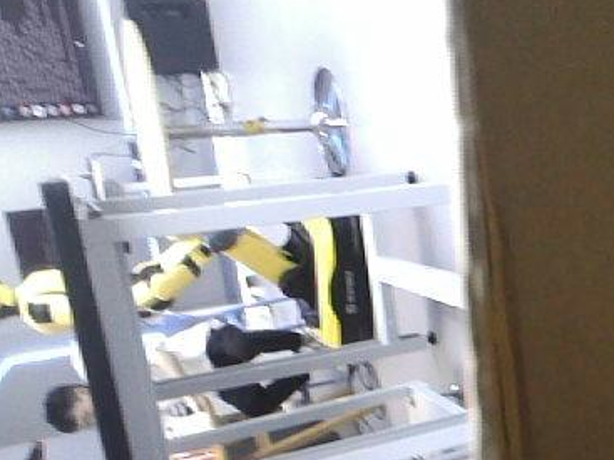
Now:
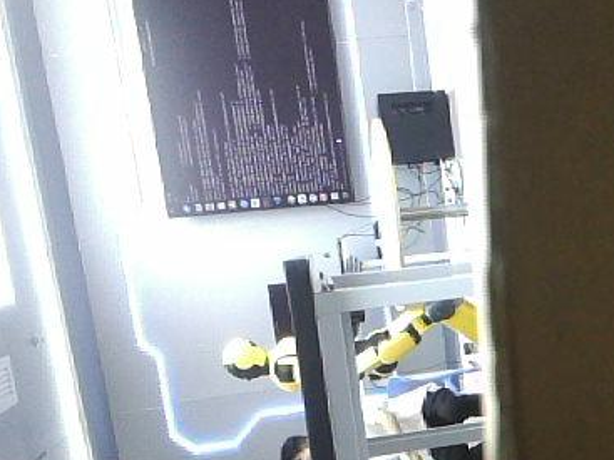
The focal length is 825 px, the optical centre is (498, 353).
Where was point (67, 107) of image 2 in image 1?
out of view
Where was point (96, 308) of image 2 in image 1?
out of view
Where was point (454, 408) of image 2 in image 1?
[243, 346]
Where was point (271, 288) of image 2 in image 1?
[12, 215]
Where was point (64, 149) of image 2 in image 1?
out of view
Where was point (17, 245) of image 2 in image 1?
out of view
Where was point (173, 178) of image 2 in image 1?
out of view
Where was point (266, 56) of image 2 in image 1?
out of view
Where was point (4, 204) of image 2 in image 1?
out of view
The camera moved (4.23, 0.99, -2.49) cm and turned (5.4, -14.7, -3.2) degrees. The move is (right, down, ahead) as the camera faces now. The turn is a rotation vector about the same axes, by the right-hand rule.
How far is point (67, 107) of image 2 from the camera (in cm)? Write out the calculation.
Same point in image 1: out of view, so can't triangulate
Depth ≈ 488.1 cm
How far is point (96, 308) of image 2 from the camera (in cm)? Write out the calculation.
Same point in image 1: out of view, so can't triangulate
Depth ≈ 513.5 cm
